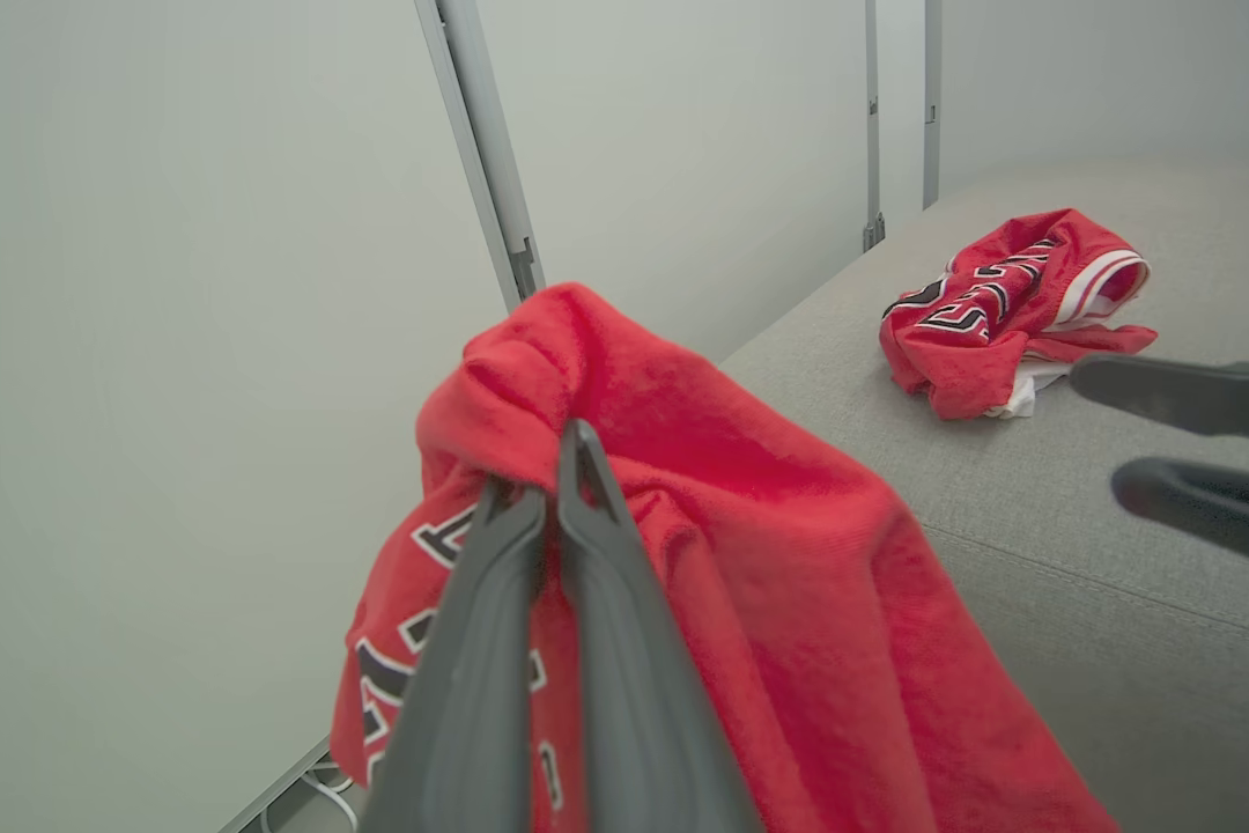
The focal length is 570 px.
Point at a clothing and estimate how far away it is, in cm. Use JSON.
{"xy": [983, 337], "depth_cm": 39.5}
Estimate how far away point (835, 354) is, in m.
0.547
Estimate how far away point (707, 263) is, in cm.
100.5
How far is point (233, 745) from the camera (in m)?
0.578
